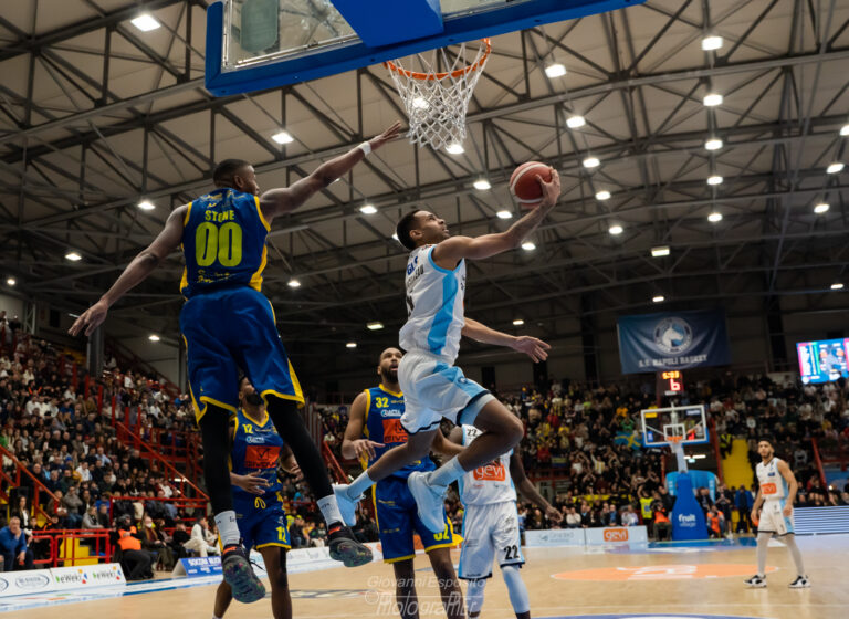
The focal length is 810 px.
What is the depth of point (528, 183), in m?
4.949
